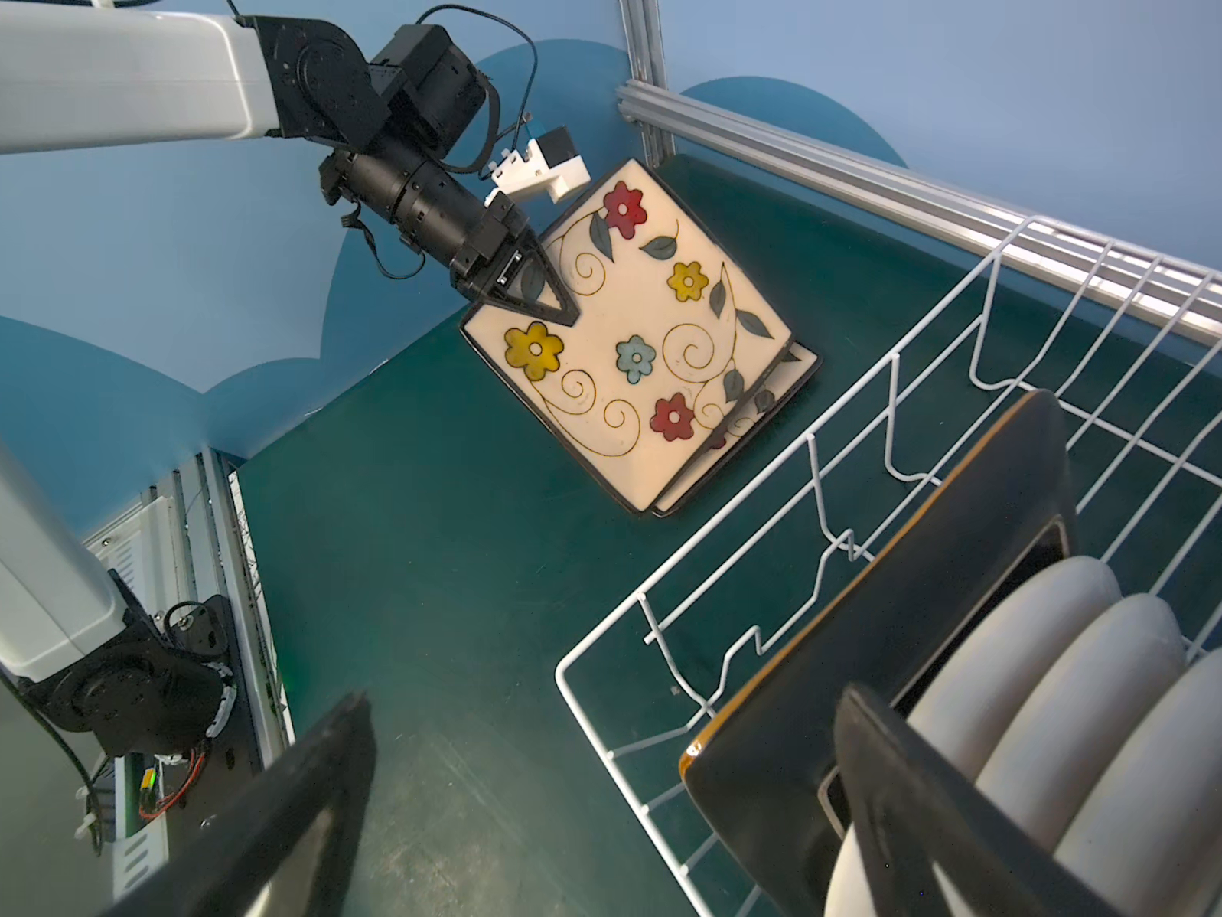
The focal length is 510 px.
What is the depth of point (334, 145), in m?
0.32
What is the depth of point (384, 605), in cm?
46.2
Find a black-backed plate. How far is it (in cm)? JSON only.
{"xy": [887, 621], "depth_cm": 17.7}
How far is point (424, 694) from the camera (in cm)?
40.9
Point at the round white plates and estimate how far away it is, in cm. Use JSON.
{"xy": [1095, 691], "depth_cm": 16.9}
